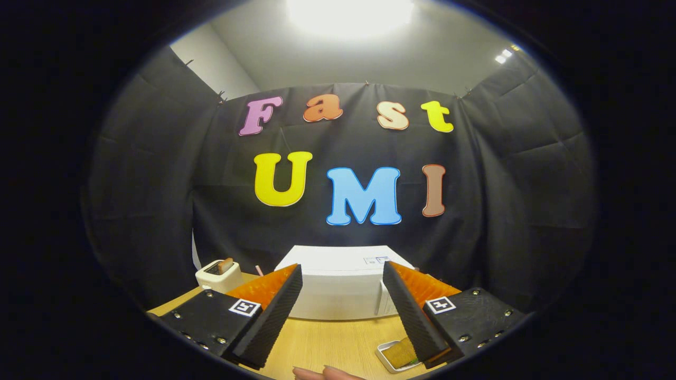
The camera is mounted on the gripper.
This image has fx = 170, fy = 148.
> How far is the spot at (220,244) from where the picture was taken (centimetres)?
75.9 cm
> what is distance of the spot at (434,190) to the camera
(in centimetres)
79.3 cm
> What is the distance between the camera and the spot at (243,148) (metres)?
0.816 m
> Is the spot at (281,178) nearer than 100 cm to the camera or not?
yes
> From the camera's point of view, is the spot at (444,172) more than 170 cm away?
no
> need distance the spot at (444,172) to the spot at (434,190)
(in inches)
5.5 in
